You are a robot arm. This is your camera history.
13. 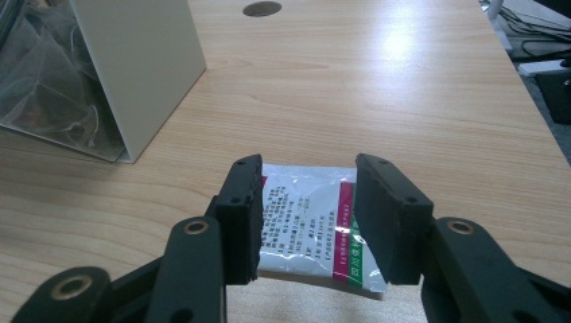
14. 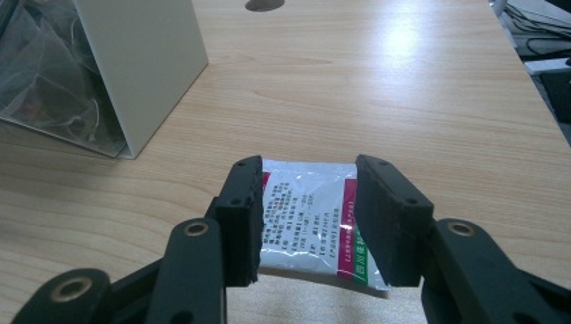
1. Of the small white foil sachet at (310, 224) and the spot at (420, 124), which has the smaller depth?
small white foil sachet at (310, 224)
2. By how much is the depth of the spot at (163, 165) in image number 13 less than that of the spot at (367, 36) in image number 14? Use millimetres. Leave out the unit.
89
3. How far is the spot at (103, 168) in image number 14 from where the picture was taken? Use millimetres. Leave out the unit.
197
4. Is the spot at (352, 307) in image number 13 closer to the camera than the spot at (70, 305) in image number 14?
No
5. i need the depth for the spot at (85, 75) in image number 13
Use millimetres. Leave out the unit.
169
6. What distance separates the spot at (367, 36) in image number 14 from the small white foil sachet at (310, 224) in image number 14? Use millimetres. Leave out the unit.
218
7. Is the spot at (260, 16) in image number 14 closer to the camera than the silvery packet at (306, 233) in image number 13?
No
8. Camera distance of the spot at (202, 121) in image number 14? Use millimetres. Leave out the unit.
221
